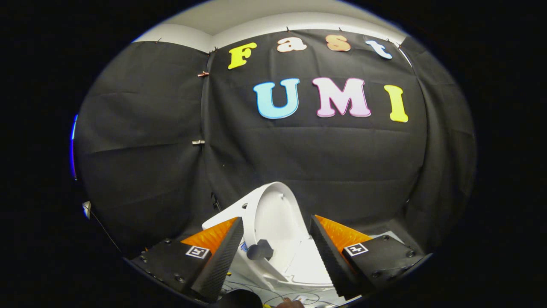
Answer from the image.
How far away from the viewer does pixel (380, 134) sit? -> Roughly 681 mm.
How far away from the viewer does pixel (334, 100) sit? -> Roughly 758 mm.
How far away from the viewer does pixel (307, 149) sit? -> Roughly 835 mm.
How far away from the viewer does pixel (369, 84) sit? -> Roughly 665 mm.
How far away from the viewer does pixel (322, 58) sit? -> Roughly 750 mm.
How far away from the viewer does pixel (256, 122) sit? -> Roughly 916 mm.
